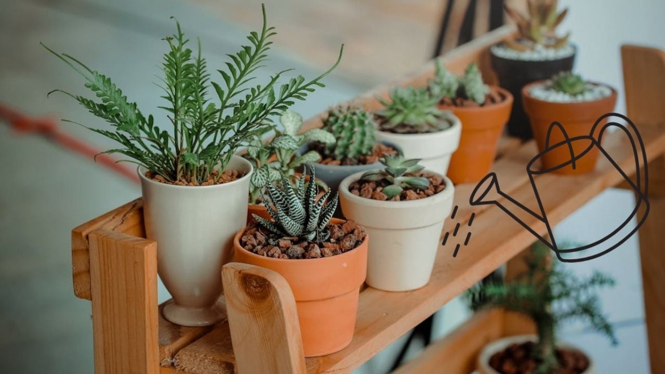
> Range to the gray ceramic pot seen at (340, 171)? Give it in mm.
~1128 mm
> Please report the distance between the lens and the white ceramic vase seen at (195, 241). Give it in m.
~0.995 m
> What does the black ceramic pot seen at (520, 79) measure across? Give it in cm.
~9.4 cm
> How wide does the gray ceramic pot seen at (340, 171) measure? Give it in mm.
~80 mm
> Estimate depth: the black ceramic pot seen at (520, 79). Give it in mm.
~1492 mm
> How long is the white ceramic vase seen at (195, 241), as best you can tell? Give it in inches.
~5.6 in
